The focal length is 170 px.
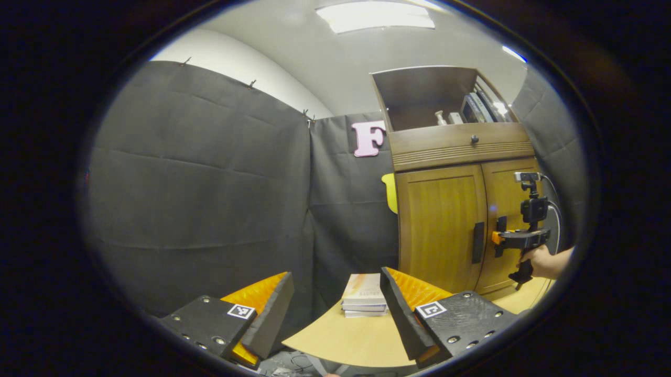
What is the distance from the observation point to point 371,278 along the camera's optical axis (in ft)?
2.33

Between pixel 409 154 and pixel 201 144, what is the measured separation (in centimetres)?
86.2

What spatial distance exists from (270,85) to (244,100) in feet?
3.55

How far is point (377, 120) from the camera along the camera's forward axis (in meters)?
1.29

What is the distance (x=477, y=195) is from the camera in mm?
391

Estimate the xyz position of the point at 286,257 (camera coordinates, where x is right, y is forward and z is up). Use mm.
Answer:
(-281, 869, -440)

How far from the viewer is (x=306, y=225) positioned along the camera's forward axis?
108.3 cm

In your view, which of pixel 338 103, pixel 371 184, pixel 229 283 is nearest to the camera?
pixel 229 283

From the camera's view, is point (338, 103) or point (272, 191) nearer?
point (272, 191)

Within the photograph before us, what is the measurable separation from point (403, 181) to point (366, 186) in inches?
25.97

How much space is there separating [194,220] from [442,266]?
942mm

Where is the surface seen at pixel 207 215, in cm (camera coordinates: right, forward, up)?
(-54.2, 55.4, -12.4)

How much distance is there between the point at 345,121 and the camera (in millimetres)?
1368

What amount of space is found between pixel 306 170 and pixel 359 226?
59.9 cm

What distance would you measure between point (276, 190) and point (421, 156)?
0.78 metres

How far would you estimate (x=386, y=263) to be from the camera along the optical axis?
3.386 ft

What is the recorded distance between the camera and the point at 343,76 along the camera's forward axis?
2.04 m

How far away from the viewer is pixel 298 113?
1.33m

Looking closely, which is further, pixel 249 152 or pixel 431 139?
pixel 249 152

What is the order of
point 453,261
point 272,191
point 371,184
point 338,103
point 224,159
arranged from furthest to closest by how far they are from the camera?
point 338,103, point 371,184, point 272,191, point 224,159, point 453,261

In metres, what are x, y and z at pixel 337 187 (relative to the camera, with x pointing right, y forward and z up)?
(0.019, 1.198, 0.025)

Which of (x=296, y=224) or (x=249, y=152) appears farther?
(x=296, y=224)

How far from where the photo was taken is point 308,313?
2.688 feet
